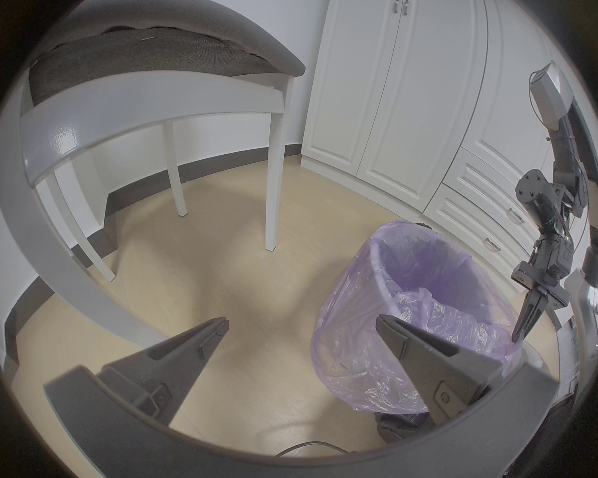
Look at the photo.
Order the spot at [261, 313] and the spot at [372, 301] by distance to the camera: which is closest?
spot at [372, 301]
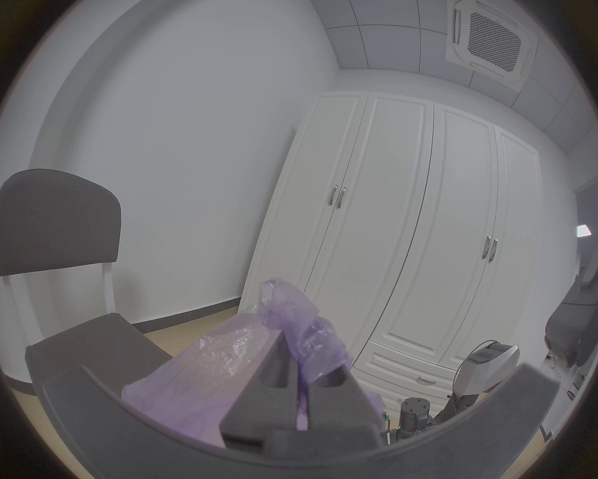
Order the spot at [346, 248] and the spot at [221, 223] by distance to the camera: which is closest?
spot at [346, 248]
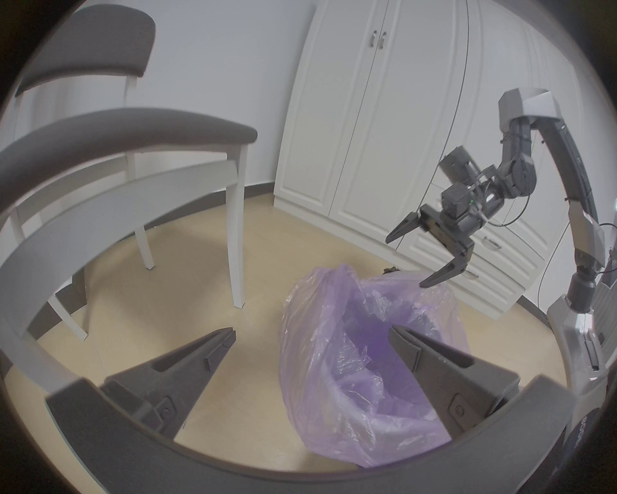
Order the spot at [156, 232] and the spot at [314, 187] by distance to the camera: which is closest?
spot at [156, 232]
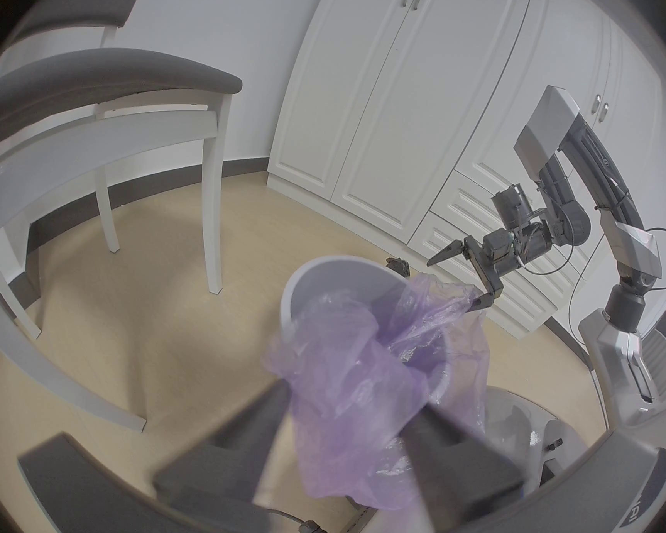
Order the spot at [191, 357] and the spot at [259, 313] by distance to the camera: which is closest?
spot at [191, 357]
